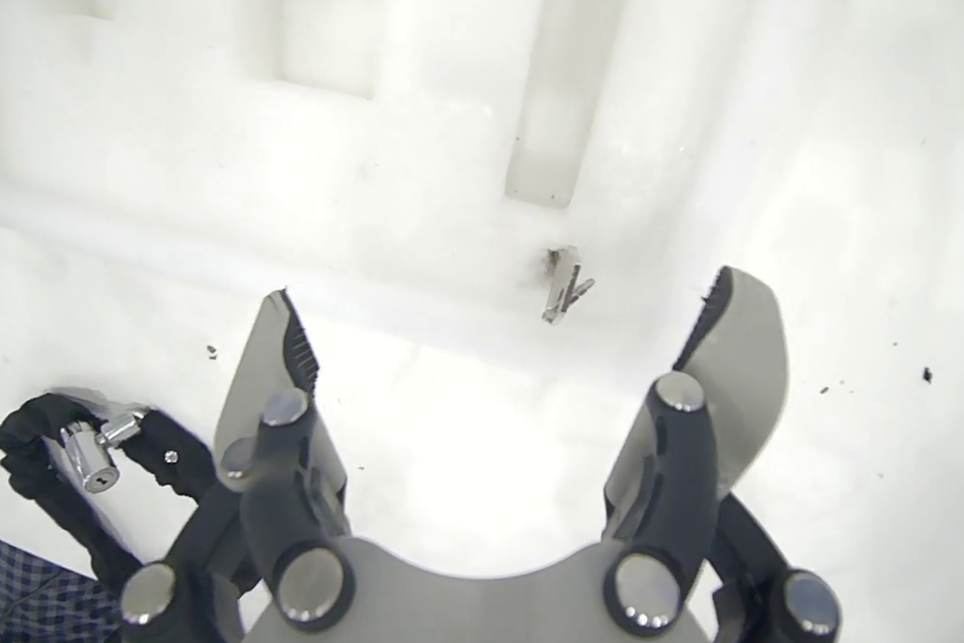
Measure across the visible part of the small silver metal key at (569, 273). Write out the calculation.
Real size ≈ 2.3 cm
Edge pixels: (566, 311), (572, 246)
Size in pixels = √((572 − 566)² + (311 − 246)²) = 65 px
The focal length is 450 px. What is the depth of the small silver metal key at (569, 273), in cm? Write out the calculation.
Depth = focal length × real size / size in pixels = 450 × 2.3 / 65 = 15.9 cm
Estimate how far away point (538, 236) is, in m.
0.159
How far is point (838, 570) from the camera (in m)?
0.236
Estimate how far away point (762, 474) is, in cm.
22.1
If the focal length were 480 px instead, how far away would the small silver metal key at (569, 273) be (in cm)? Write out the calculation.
Depth = focal length × real size / size in pixels = 480 × 2.3 / 65 = 17.0 cm
